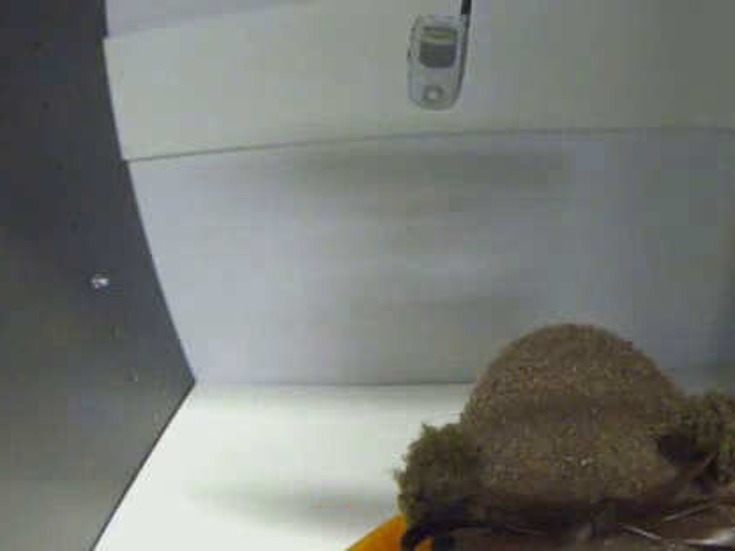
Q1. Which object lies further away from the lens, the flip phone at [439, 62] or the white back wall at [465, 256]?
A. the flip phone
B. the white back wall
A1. B

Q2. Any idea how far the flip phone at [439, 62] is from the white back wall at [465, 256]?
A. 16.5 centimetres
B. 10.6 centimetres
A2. B

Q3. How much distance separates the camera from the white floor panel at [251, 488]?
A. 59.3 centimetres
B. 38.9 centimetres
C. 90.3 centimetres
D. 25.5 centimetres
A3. D

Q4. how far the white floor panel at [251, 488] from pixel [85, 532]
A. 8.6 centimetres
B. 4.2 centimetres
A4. A

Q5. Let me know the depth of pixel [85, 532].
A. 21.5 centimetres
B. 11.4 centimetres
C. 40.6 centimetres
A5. A

